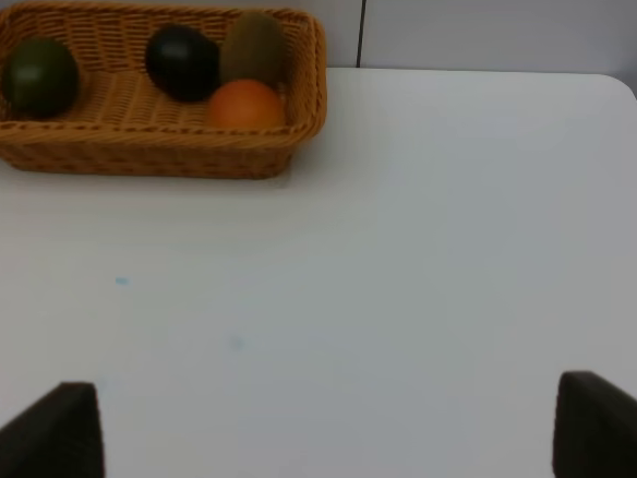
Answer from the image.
1. I'd like the distance from the camera to the surface at [413, 445]. I need it in millimetres.
around 405 millimeters
2. I'd like the distance from the camera to the surface at [37, 75]. I need it in millimetres.
around 564 millimeters
3. I'd like the distance from the camera to the surface at [476, 135]. I need it in millimetres.
around 629 millimeters
4. I'd like the distance from the camera to the surface at [519, 211]. I need it in millimetres.
around 558 millimeters
5. I'd like the distance from the camera to the surface at [636, 336]. I need it in millimetres.
around 473 millimeters
